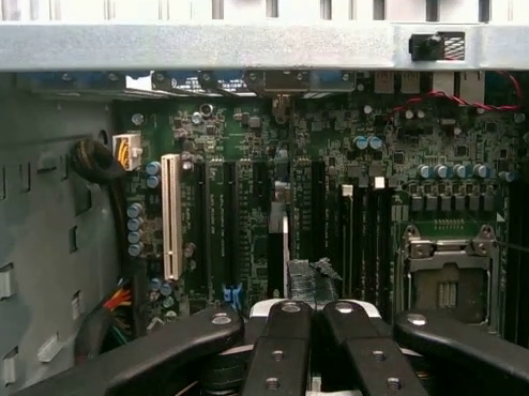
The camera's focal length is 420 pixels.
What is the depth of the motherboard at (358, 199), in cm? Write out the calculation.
Physical span ≈ 27.2 cm
Edges: (127, 199), (507, 199)
Span in pixels = 507 - 127 = 380 px
Distance from the camera = focal length · physical span / span in pixels = 420 · 27.2 / 380 = 30.1 cm
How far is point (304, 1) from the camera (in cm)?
30.9
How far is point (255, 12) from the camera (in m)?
0.307
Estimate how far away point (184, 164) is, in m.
0.287
